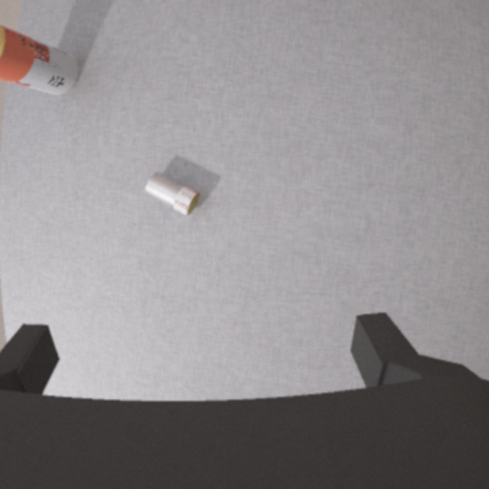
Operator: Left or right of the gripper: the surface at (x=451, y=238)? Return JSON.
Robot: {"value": "right"}
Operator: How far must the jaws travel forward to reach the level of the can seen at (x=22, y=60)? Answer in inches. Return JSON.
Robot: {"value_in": 10.3}
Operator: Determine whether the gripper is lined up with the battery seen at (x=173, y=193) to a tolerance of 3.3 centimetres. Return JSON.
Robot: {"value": false}
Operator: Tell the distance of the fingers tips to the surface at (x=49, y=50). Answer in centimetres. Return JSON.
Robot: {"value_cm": 37.7}
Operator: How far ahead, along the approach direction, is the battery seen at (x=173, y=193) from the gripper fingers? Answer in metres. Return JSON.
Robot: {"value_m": 0.263}
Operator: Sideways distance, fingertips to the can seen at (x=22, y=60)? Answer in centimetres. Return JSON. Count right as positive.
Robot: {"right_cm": -19.0}
